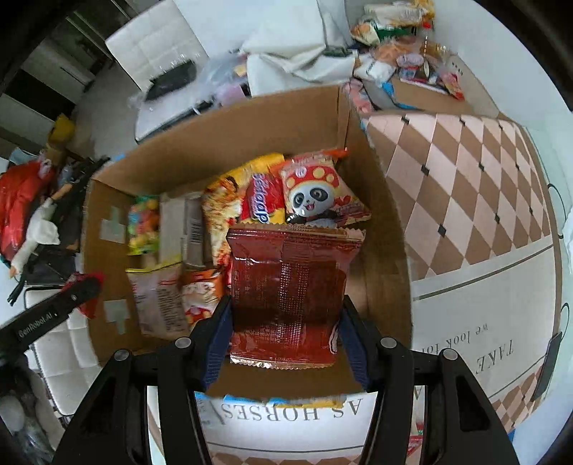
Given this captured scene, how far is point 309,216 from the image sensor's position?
0.19 meters

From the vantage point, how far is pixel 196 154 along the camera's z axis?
0.758ft

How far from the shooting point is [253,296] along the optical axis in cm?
10.1

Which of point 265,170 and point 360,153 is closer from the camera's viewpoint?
point 360,153

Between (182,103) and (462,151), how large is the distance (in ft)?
3.04

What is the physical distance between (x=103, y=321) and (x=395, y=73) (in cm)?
98.9

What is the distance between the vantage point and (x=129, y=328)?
0.24m

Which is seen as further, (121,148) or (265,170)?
(121,148)

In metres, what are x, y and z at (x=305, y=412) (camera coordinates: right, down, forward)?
(0.028, 0.226, 0.232)

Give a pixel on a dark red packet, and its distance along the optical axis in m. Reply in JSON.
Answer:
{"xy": [287, 297], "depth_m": 0.099}

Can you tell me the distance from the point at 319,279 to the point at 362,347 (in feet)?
0.12

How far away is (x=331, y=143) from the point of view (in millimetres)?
249

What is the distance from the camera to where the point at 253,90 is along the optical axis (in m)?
0.58

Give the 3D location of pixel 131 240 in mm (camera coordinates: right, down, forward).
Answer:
(-224, -4, 269)

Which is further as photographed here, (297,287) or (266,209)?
(266,209)

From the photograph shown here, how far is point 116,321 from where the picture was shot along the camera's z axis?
0.23 metres

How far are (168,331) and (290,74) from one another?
79.5cm

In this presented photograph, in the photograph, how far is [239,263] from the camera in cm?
10.0
